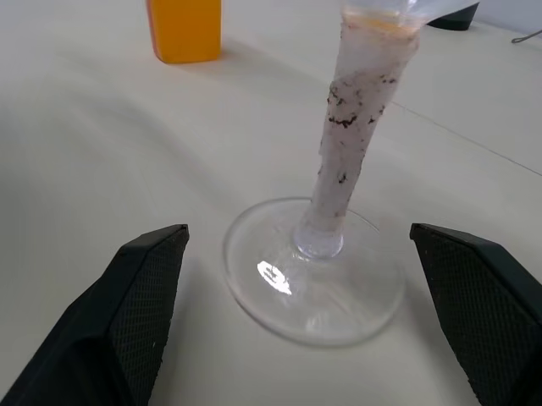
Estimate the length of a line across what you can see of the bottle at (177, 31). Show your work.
Physical size ≈ 5.5 cm
Edge pixels: (151, 31), (220, 31)
Apparent size = 220 - 151 = 69 px
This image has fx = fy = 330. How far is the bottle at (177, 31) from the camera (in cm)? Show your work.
Distance from the camera = focal length × physical size / apparent size = 330 × 5.5 / 69 = 26.3 cm
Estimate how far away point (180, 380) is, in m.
0.09
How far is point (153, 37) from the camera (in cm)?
26.3
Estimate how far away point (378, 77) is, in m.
0.07
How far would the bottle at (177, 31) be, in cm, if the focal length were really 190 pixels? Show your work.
Distance from the camera = focal length × physical size / apparent size = 190 × 5.5 / 69 = 15.1 cm
